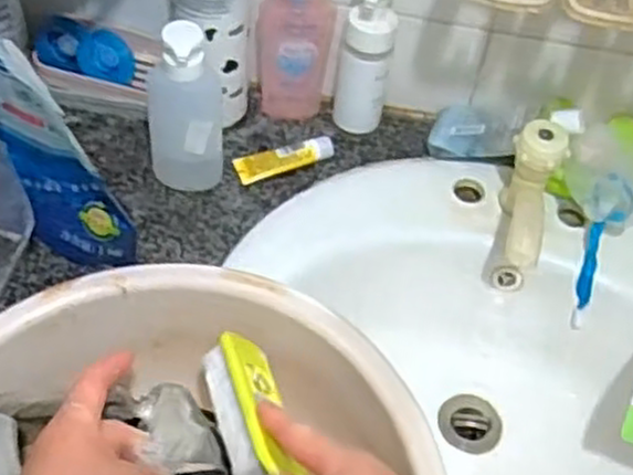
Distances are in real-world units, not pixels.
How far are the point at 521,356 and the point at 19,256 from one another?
0.46 metres

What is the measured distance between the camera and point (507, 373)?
0.80 metres

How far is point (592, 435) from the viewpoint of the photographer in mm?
768

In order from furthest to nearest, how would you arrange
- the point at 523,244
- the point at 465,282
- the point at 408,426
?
the point at 465,282 > the point at 523,244 > the point at 408,426

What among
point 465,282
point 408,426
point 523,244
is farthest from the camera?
point 465,282

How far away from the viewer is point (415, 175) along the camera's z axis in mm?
820

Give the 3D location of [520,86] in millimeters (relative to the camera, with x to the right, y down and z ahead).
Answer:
(198, -146, 817)

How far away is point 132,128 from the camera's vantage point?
831 millimetres

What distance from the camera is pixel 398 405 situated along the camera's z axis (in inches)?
19.85

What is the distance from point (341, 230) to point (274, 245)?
0.07m

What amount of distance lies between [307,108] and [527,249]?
27.8cm

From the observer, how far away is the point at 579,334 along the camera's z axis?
0.78 meters

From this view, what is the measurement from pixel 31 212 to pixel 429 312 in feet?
1.21

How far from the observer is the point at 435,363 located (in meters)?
0.81

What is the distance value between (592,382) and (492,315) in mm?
108

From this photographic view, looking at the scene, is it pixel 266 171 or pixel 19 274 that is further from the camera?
pixel 266 171

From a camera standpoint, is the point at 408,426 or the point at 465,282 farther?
the point at 465,282

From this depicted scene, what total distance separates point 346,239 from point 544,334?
20.6 cm

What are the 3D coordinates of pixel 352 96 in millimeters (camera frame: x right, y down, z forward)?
(35, -134, 802)

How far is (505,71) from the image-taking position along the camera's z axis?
0.81 m

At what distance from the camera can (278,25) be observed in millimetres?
782

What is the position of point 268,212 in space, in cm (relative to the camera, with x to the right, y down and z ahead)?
(-4.3, -2.3, 77.1)

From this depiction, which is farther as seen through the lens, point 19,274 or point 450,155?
point 450,155
